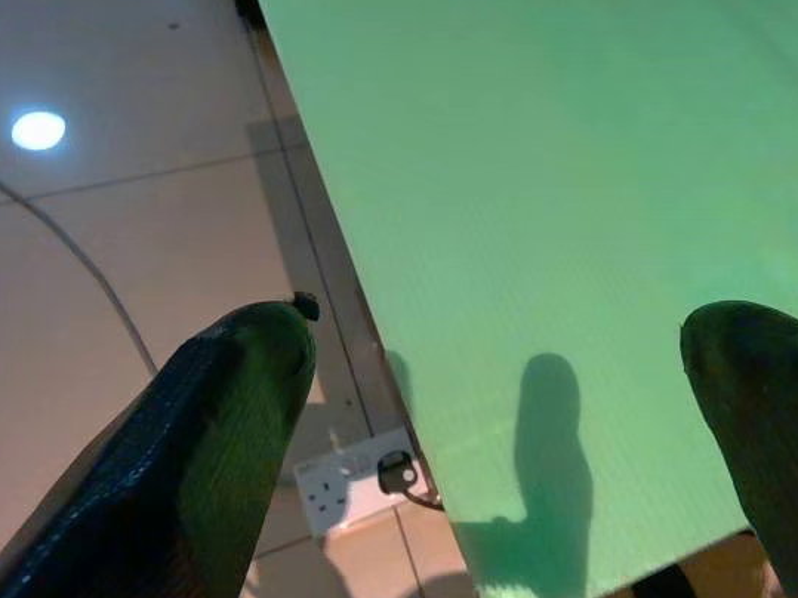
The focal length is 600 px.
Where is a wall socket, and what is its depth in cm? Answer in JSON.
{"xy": [338, 486], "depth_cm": 69.8}
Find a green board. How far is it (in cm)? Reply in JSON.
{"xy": [585, 120], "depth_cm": 23.8}
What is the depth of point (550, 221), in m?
0.21
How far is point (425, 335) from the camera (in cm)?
17.9
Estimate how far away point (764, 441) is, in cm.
7.8
